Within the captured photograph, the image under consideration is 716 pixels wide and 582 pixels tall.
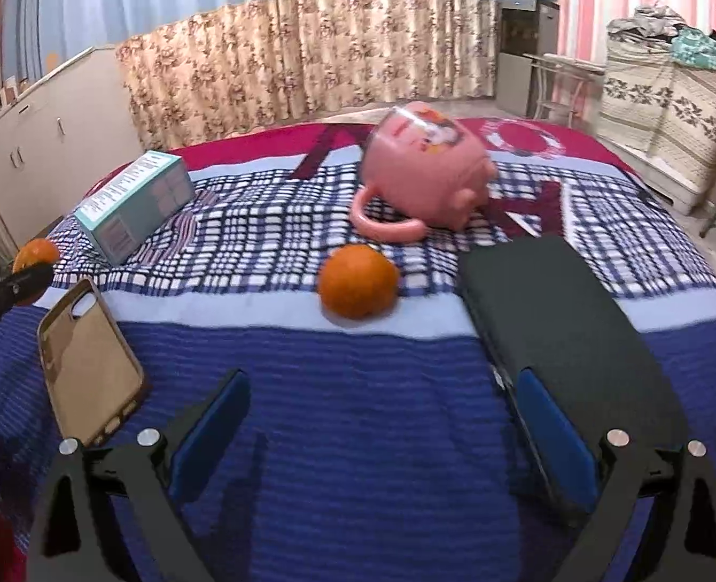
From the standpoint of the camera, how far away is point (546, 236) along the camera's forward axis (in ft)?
0.577

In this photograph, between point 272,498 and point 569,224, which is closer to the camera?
point 272,498

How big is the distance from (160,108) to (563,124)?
283.3cm

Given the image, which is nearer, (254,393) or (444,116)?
(254,393)

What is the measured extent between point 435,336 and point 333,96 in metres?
2.368

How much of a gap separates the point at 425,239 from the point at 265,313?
0.359 feet

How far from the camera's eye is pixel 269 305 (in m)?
0.186

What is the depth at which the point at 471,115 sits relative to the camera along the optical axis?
203.8 cm

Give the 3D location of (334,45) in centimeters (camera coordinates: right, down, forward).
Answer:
(-19.5, -165.6, 178.0)

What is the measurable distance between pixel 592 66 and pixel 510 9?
87.8 centimetres

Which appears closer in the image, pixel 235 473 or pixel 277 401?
pixel 235 473

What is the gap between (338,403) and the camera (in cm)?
14.0

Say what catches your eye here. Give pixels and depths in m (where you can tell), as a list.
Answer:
- phone case [86,350]
- tipped pink mug [426,172]: 0.183 m
- long black case [557,317]: 0.139 m

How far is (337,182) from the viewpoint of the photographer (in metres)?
0.265

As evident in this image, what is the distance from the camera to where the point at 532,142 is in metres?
0.272

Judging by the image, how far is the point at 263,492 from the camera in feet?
0.369

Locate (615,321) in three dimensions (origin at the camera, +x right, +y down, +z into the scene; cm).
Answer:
(12.9, 1.8, 12.9)

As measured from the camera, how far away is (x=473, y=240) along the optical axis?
20.8 centimetres
